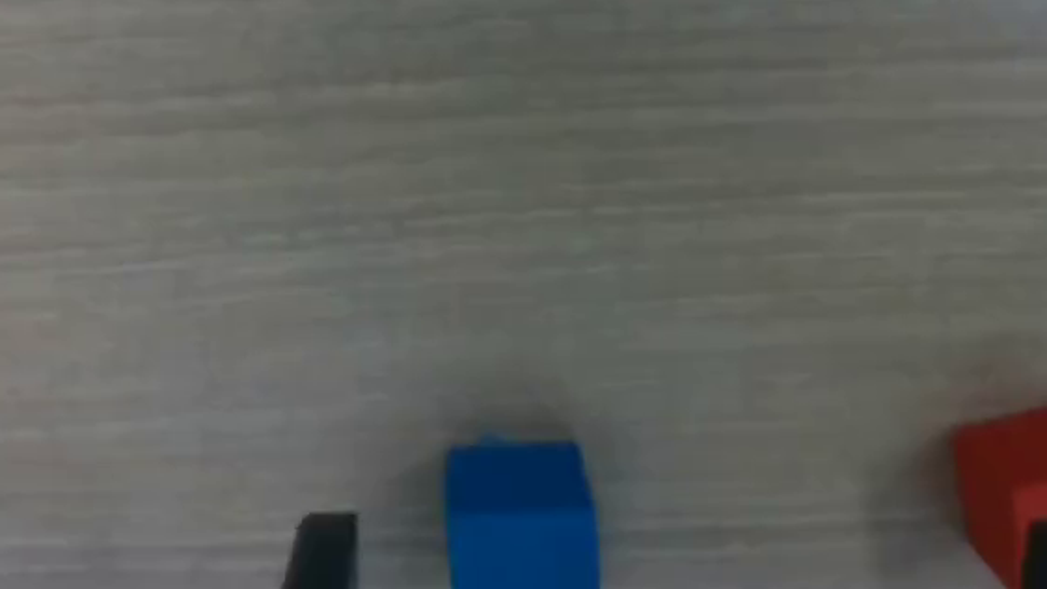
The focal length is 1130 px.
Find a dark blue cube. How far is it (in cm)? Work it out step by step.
Pixel: (518, 496)
Edge pixels: (446, 515), (595, 515)
Span in the image = 595 − 446 = 149 px
Real span ≈ 2.5 cm
Depth = focal length × real span / span in the image = 1130 × 2.5 / 149 = 19.0 cm
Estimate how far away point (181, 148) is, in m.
0.206
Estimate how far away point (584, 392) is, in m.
0.214
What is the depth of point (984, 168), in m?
0.208
